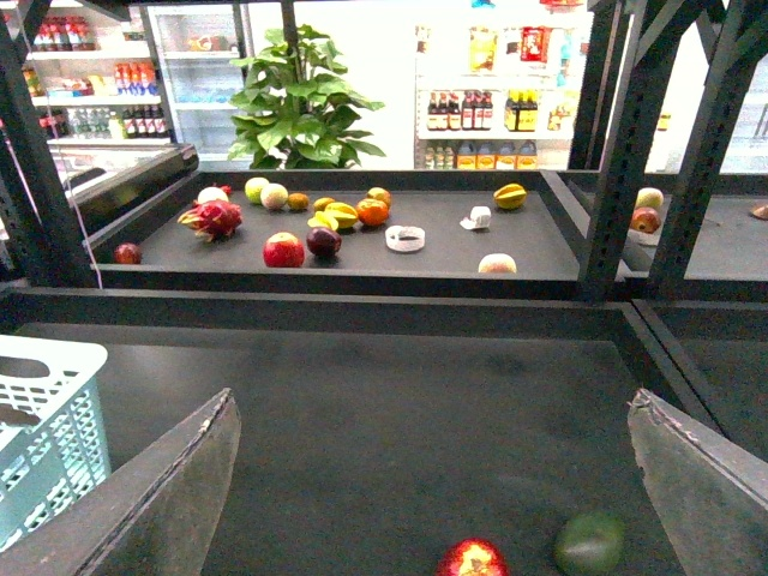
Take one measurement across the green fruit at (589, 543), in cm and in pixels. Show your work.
True span ≈ 6.6 cm
Opposite edges: (555, 543), (623, 543)
Span in the image = 623 − 555 = 68 px
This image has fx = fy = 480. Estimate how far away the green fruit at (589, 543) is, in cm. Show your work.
Distance from the camera = focal length × true span ÷ span in the image = 480 × 6.6 ÷ 68 = 46.6 cm
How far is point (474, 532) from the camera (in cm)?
54.7
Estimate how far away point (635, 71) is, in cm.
66.1
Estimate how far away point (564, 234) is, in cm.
119.5
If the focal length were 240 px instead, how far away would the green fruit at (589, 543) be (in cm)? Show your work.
Distance from the camera = focal length × true span ÷ span in the image = 240 × 6.6 ÷ 68 = 23.3 cm
